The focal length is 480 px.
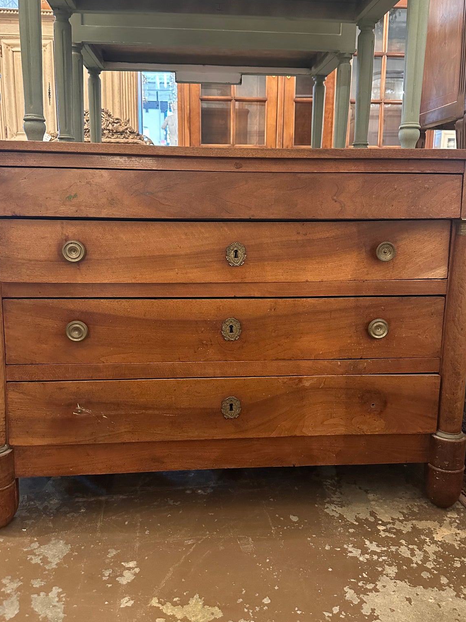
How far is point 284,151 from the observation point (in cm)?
111

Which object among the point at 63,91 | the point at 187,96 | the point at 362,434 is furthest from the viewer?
the point at 187,96

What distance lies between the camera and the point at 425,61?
7.03 feet

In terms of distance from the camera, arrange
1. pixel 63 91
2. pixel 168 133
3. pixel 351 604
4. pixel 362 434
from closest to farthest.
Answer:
pixel 351 604
pixel 362 434
pixel 63 91
pixel 168 133

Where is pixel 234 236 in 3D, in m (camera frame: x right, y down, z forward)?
(0.00, -0.18, 1.15)

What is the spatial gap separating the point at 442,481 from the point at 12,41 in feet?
14.9

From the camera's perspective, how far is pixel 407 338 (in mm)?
1252

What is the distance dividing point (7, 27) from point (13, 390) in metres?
4.05

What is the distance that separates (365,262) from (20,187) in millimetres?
831

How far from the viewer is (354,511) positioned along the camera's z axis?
134cm

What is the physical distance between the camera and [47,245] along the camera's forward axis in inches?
43.7

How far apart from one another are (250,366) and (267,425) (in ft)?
0.53

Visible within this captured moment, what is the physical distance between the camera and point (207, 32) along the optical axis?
66.2 inches

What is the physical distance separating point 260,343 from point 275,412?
7.3 inches

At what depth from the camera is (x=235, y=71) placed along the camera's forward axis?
2.04 metres

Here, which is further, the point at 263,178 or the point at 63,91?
the point at 63,91

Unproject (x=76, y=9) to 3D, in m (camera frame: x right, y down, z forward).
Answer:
(-0.50, -0.97, 1.52)

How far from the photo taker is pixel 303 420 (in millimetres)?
1253

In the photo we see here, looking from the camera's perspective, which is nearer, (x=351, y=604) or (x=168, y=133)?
(x=351, y=604)

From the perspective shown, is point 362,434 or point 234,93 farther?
point 234,93

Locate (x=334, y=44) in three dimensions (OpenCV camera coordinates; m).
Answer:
(0.37, -0.98, 1.73)

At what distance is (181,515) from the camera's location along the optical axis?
1302mm

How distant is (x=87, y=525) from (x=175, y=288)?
655 mm
